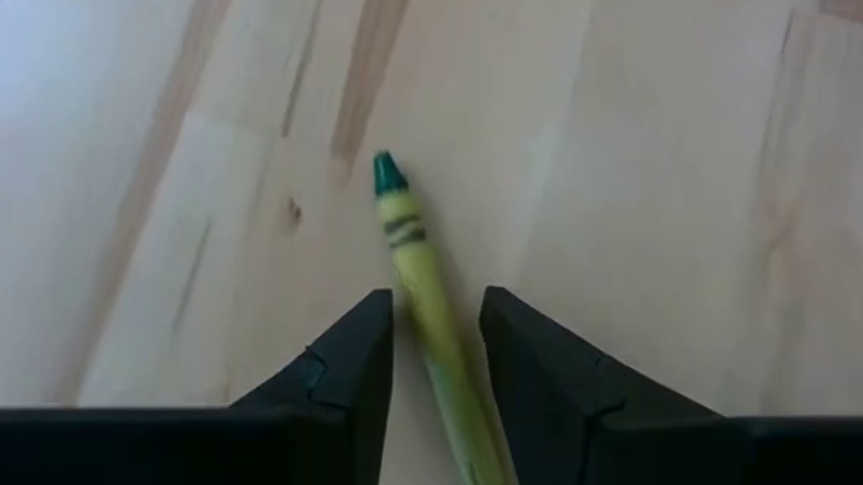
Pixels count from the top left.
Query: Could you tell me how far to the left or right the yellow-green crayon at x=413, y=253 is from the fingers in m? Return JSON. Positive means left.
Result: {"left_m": 0.008}
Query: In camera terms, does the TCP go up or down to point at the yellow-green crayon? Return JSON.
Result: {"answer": "up"}
